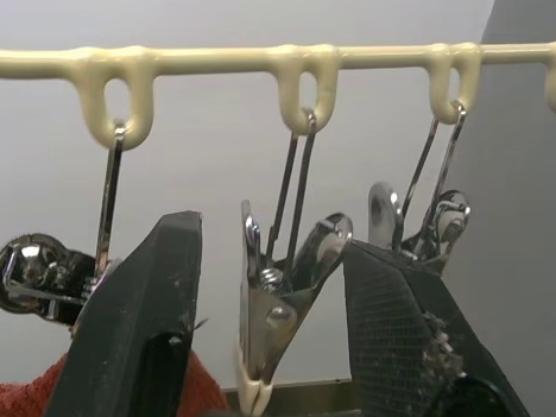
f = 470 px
Range to the spot at [327, 117]? -> 15.0cm
What's the distance between the spot at [410, 337] and the spot at [102, 326]? -> 4.7cm
Find the depth of the spot at [102, 326]. -> 6.4cm
quick q: the spot at [59, 23] farther from cam than the spot at [410, 337]? -> Yes
